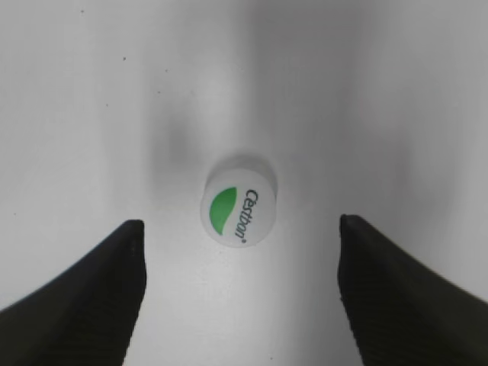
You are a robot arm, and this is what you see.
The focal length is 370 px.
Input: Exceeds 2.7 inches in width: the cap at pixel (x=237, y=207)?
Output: no
